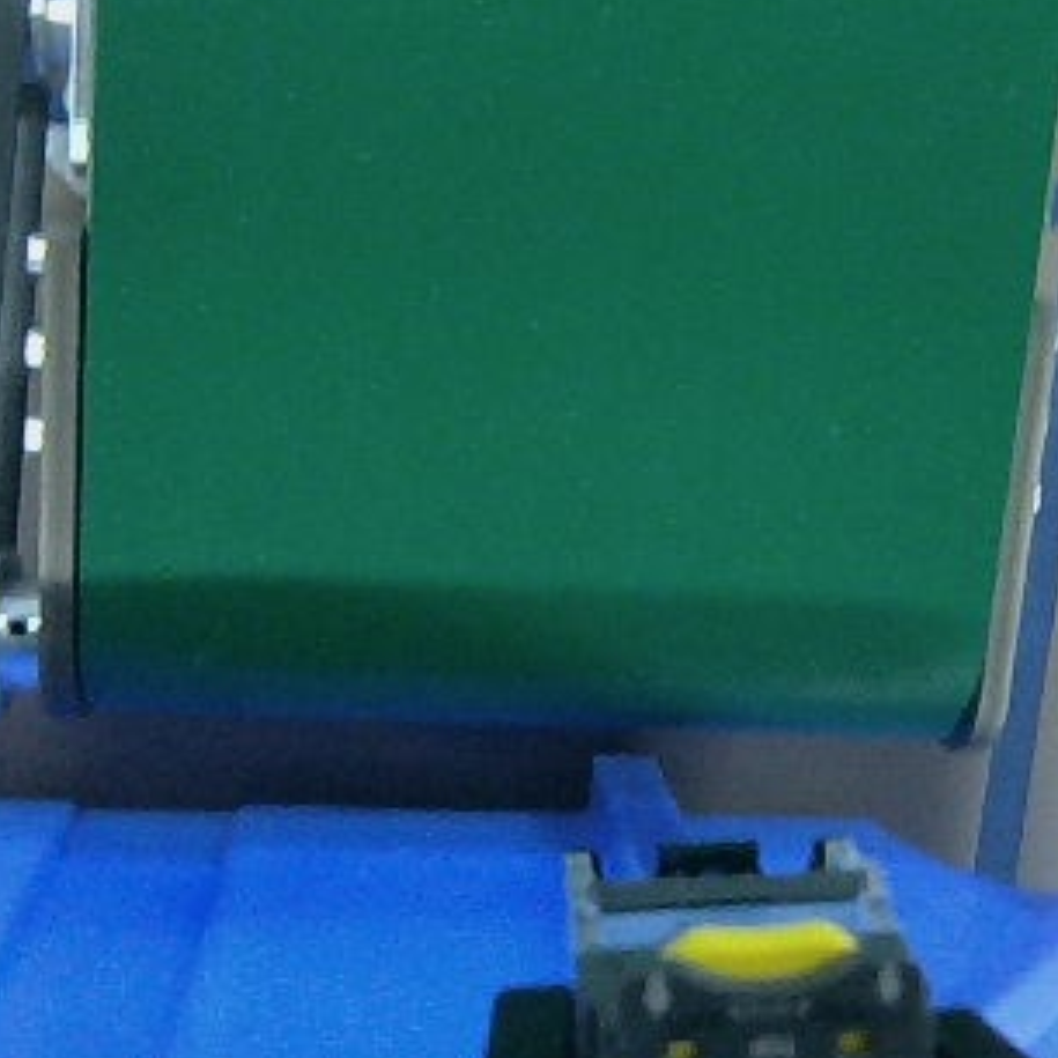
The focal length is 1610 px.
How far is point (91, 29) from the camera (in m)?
0.234
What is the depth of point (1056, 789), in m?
0.358
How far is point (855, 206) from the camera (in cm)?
25.3
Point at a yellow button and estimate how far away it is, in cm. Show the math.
Position in the image: (803, 948)
Edges: (667, 959), (858, 947)
Size in the image = √((858 - 667)² + (959 - 947)²) = 191 px
True size ≈ 1.6 cm
Depth = focal length · true size / size in the image = 1610 · 1.6 / 191 = 13.5 cm
